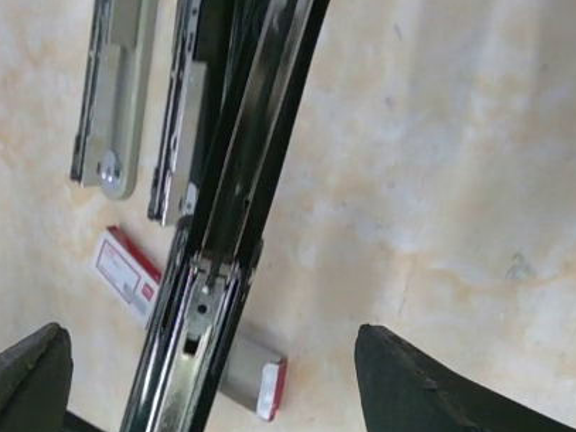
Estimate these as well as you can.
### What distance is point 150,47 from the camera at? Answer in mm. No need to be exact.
391

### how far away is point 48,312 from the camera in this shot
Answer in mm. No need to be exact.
515

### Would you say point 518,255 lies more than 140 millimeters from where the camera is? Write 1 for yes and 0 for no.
1

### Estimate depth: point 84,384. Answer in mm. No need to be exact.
494

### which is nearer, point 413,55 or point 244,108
point 244,108

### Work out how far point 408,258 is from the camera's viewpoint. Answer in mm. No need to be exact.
298

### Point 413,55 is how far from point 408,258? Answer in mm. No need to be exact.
93

